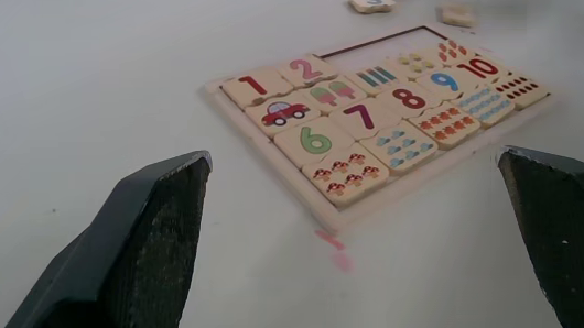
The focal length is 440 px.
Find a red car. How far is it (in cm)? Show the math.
Location: (282, 112)
Edges: (266, 114), (304, 114)
Size in the image = 304 - 266 = 38 px
Real size ≈ 2.1 cm
Depth = focal length · real size / size in the image = 440 · 2.1 / 38 = 24.3 cm
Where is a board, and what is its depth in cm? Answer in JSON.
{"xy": [355, 140], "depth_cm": 22.7}
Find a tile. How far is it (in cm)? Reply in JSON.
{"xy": [401, 145], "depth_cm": 22.7}
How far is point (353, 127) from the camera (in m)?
0.23
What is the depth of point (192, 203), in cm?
8.9
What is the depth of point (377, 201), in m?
0.20
